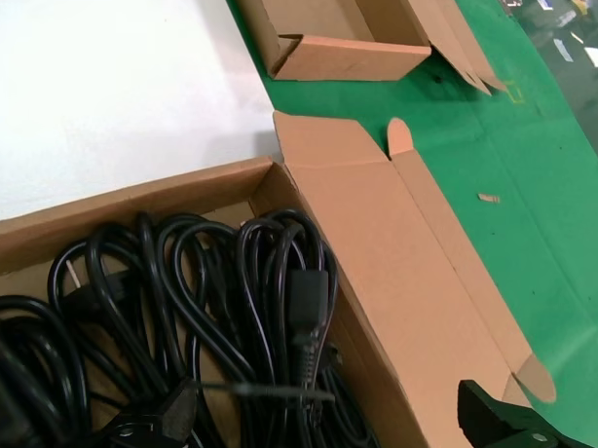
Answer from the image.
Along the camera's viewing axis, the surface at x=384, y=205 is 12.8 inches out.
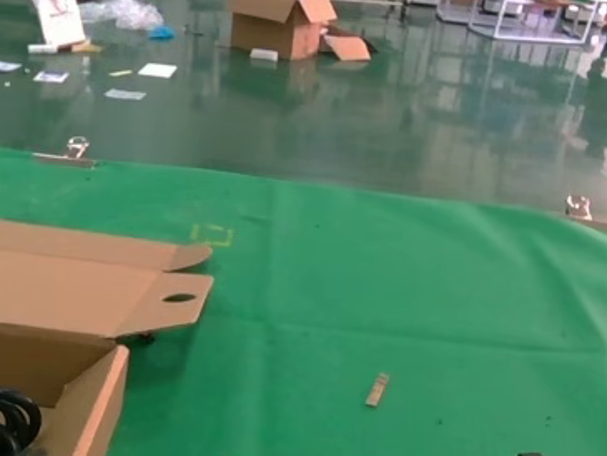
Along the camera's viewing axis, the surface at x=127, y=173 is 27.9 inches out.
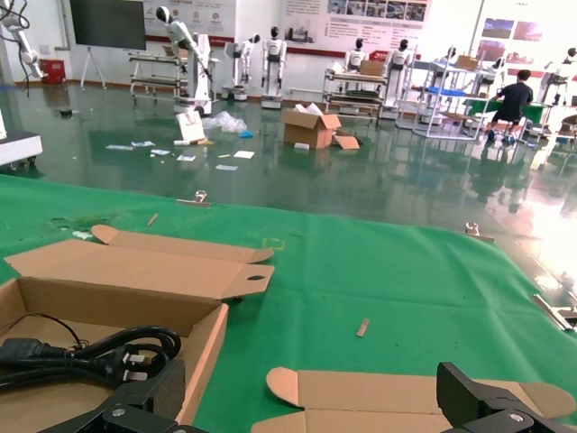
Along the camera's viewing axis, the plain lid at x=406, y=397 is 13.8 inches out.
